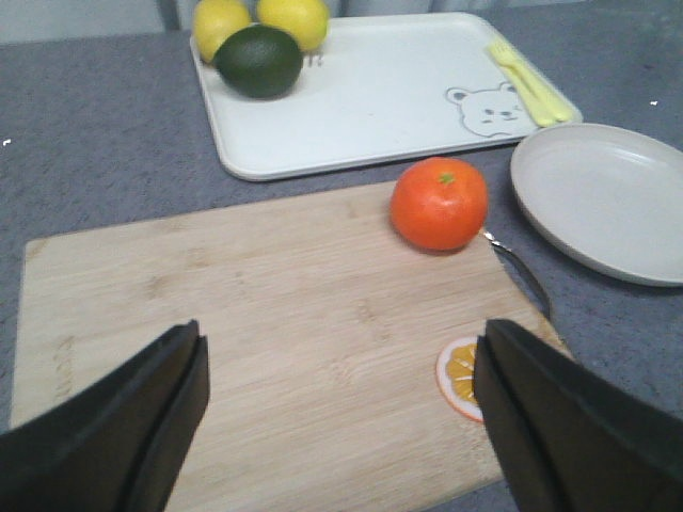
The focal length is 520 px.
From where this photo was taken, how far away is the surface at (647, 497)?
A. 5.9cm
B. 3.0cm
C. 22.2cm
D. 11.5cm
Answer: A
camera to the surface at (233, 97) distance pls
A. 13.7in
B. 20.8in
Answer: B
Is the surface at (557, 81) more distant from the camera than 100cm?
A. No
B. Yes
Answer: A
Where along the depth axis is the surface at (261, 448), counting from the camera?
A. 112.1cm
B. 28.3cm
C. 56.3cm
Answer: B
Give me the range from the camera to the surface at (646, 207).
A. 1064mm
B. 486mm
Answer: B
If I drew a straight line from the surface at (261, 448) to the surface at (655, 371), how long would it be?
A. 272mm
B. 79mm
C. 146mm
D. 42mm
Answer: A
